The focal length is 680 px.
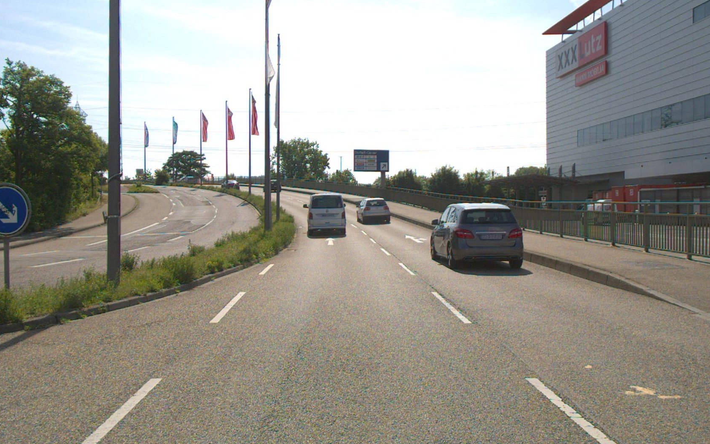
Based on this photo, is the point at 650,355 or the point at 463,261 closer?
the point at 650,355

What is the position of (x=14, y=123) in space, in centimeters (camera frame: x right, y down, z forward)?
(-2071, -571, 4149)

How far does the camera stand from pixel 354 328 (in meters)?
8.26

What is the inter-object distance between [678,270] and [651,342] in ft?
19.4

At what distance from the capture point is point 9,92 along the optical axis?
42.7m

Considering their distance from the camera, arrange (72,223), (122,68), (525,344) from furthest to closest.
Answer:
(72,223) > (122,68) > (525,344)

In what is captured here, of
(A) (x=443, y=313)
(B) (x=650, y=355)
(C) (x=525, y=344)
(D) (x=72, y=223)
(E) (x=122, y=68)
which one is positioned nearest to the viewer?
(B) (x=650, y=355)

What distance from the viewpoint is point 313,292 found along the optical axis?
36.8 ft

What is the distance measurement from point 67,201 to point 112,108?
40.4 meters

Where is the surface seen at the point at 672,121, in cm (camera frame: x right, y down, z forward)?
(3679, -1112, 7902)

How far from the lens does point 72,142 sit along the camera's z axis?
47.8 m

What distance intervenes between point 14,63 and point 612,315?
4002cm

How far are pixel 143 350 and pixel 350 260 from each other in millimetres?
10212

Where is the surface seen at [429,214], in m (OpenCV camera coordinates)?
(4.32, -0.44, 39.77)

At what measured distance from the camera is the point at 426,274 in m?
14.0

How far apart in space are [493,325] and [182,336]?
380 cm

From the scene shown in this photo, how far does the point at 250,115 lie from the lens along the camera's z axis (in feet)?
245

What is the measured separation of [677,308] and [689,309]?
15 cm

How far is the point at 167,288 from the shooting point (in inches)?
452

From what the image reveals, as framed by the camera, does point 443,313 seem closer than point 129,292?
Yes

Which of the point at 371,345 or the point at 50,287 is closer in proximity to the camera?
the point at 371,345

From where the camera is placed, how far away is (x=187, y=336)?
7.67 m

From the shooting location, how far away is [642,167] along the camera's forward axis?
251 ft
